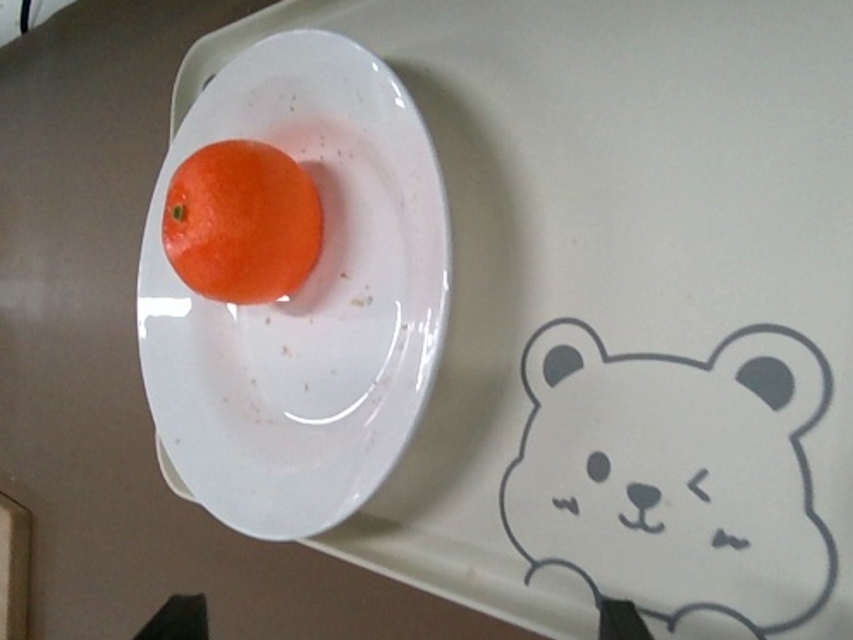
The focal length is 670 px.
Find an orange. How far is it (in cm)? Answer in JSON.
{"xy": [245, 214], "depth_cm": 27.5}
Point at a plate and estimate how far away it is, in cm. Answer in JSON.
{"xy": [286, 403], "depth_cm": 34.1}
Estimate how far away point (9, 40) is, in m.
0.626
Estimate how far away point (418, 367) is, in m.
0.261
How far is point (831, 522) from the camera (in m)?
0.188
